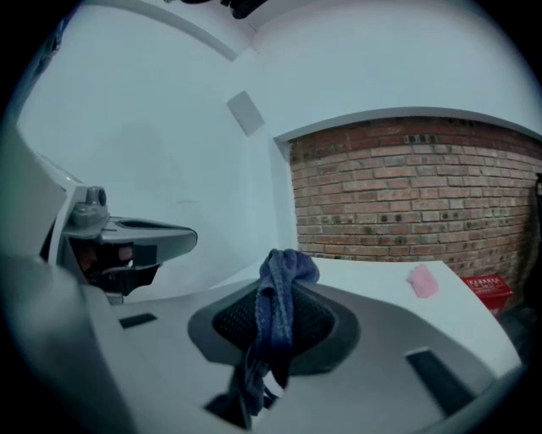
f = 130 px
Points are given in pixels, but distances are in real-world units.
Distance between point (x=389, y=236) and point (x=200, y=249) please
About 90.4 centimeters.
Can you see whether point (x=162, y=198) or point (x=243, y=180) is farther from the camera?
Point (x=243, y=180).
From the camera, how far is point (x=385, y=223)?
About 55.1 centimeters.
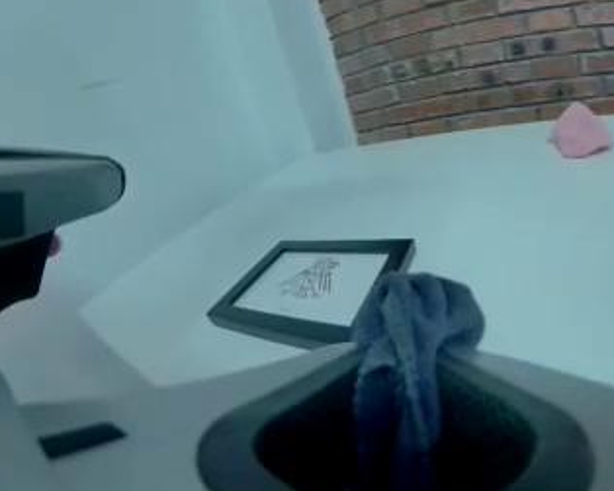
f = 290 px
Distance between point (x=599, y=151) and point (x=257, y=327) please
About 44.4 centimeters.
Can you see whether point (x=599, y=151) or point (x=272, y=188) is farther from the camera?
Point (x=272, y=188).
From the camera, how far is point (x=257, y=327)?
About 23.2 centimeters.
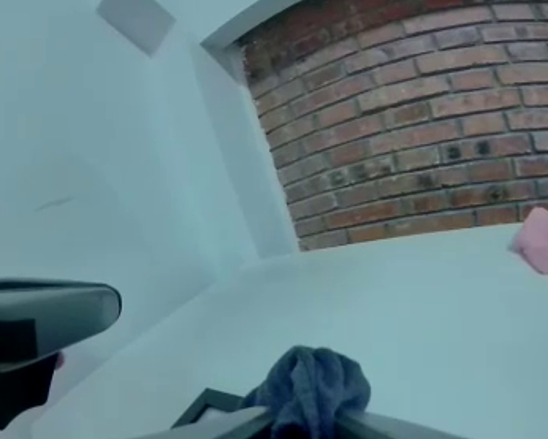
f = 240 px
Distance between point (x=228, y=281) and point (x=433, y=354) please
About 47.1 centimeters.
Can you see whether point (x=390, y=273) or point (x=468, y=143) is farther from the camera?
Point (x=468, y=143).
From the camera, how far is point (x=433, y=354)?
About 13.8 centimeters.
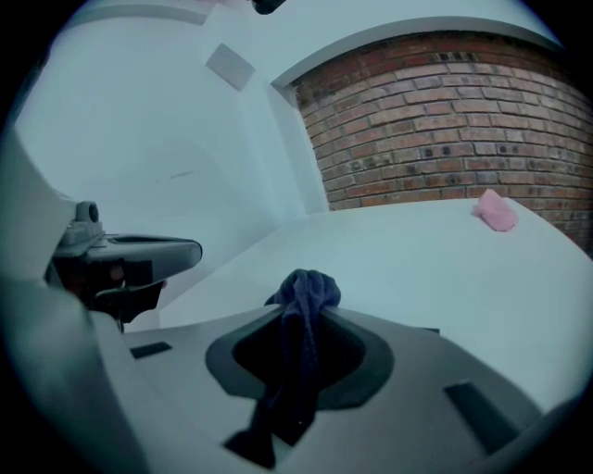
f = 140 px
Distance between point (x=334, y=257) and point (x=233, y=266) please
About 26.6 centimeters.
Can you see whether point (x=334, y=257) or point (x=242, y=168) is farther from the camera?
Point (x=242, y=168).
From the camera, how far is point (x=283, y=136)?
About 52.0 centimeters.
